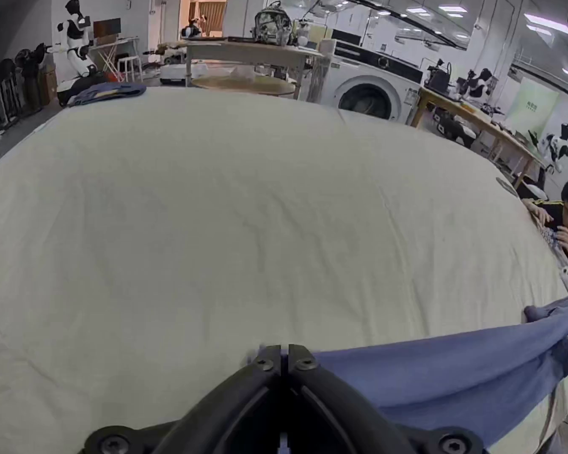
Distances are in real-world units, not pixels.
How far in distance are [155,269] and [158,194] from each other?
0.450 feet

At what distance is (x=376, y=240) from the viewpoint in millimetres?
360

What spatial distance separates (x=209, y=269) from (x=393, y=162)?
547mm

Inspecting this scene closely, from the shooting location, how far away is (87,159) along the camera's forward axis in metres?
0.368

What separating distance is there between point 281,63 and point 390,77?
2.209 feet

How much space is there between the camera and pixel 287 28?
1219 millimetres

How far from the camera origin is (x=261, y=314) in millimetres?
243

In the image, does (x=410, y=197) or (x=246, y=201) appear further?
(x=410, y=197)

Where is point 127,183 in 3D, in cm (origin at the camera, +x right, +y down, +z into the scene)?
(-25.6, -7.4, 34.0)

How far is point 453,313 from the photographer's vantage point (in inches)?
11.29

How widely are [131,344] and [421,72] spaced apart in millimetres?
1767

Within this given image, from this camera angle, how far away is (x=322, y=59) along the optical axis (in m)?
1.231

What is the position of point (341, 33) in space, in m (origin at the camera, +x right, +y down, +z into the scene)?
(1.813, -6.098, 5.868)

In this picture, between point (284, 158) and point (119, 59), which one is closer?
point (284, 158)

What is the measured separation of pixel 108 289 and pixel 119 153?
0.315 meters

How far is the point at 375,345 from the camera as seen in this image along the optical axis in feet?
0.789

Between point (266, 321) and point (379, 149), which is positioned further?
point (379, 149)

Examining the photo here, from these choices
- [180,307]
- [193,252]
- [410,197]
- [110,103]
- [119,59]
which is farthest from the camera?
[119,59]

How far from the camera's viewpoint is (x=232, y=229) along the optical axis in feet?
1.046

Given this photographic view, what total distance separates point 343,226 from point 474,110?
180.7 cm

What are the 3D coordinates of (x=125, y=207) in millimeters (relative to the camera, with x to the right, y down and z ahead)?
(-232, -32, 304)

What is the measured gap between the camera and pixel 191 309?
228 mm

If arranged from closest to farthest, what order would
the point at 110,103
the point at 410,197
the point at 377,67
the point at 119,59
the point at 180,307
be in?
the point at 180,307
the point at 410,197
the point at 110,103
the point at 377,67
the point at 119,59
